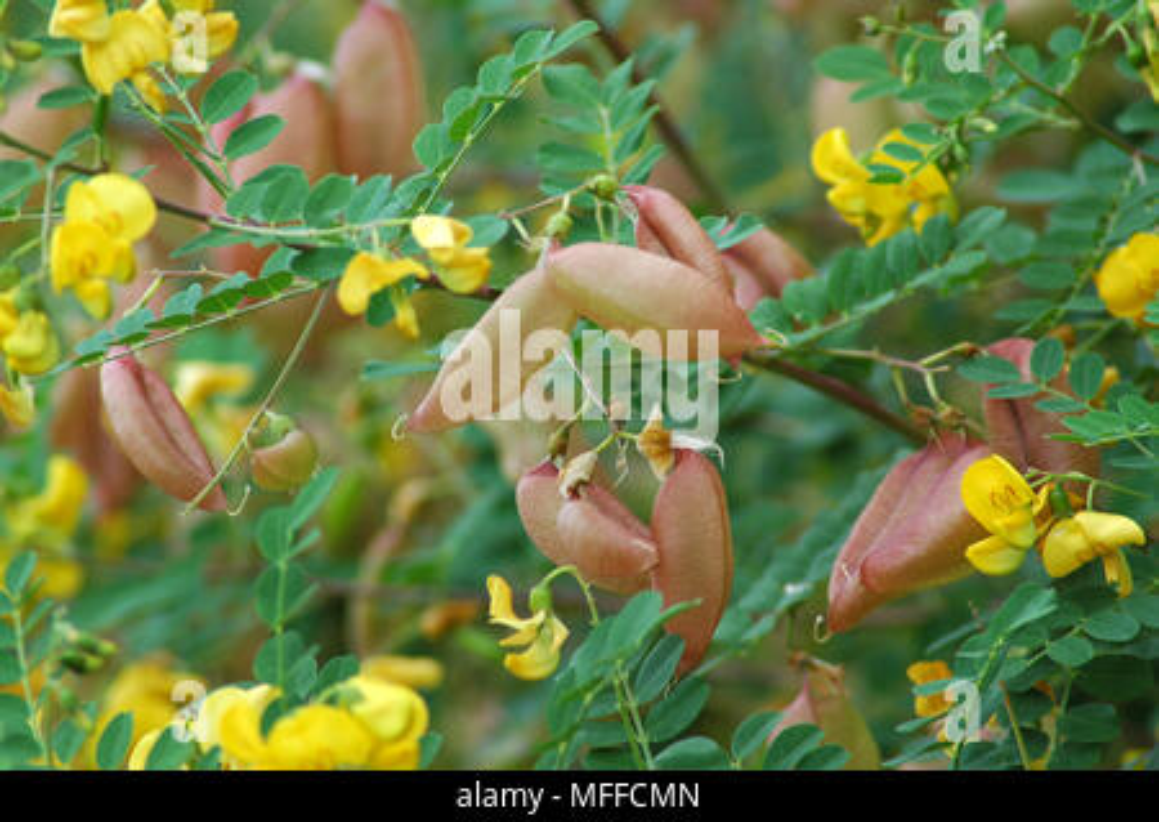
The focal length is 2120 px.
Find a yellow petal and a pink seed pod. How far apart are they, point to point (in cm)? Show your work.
Yellow petal: pixel (1000, 501), depth ≈ 47.0 cm
Pink seed pod: pixel (694, 550), depth ≈ 47.8 cm
Offset in the image plane ≈ 6.8 cm
Depth offset = 47.8 − 47.0 = 0.8 cm
Straight-line distance = √(offset in the image plane² + depth offset²) = √(6.8² + 0.8²) = 6.8 cm
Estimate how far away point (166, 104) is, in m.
0.497
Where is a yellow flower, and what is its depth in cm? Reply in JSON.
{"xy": [99, 238], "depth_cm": 44.6}
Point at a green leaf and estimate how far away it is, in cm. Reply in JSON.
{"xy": [853, 63], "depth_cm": 58.0}
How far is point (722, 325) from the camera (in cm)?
46.2
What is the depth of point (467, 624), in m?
0.762
